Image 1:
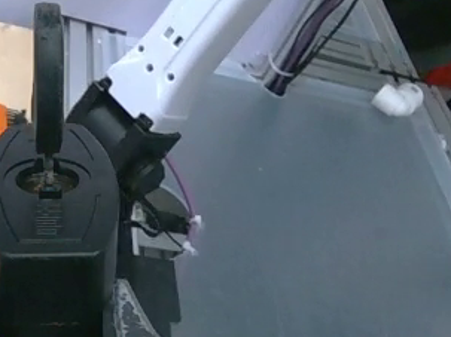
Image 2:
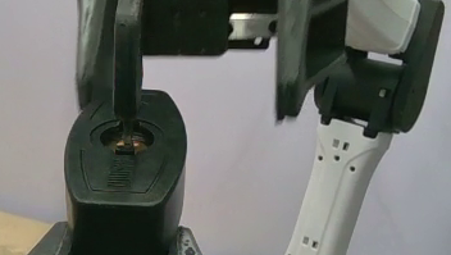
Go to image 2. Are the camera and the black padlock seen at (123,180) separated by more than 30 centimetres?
No
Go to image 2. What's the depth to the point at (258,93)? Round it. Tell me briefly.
Maybe 86 centimetres.
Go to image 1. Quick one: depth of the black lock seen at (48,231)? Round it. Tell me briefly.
11 centimetres or so.
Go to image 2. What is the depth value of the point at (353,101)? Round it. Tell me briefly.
Estimated at 55 centimetres.
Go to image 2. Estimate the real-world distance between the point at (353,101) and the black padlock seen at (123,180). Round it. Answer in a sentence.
I'd say 46 centimetres.
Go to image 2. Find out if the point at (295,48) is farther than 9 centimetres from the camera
Yes
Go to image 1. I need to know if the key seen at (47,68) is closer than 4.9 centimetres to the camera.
No
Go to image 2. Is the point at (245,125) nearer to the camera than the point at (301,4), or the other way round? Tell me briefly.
Should be the point at (301,4).
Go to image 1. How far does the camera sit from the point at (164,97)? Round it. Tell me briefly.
Looks like 49 centimetres.
